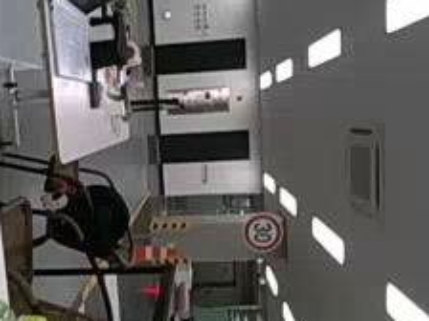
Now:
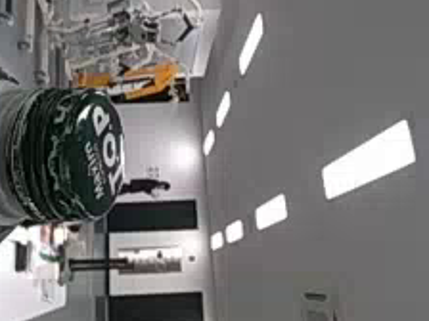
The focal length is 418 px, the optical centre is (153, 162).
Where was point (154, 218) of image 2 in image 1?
[201, 59]
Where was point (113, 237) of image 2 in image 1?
[162, 80]
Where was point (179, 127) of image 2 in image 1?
out of view
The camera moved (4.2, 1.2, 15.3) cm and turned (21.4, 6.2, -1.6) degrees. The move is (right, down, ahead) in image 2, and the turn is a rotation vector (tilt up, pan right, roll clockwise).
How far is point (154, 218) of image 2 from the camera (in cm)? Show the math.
Same point in image 1: (201, 59)
Lens distortion: small
With the camera's turn undone = (201, 59) rotated by (-21.4, -6.2, 1.6) degrees = (155, 218)
Disparity in x = 155 - 154 = 1 px, too small to triangulate
Depth by eye: about 774.9 cm
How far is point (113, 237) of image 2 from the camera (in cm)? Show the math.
Same point in image 1: (162, 80)
Lens distortion: small
With the camera's turn undone = (162, 80) rotated by (-21.4, -6.2, 1.6) degrees = (116, 238)
Disparity in x = 116 - 113 = 3 px, too small to triangulate
Depth by eye: about 768.8 cm
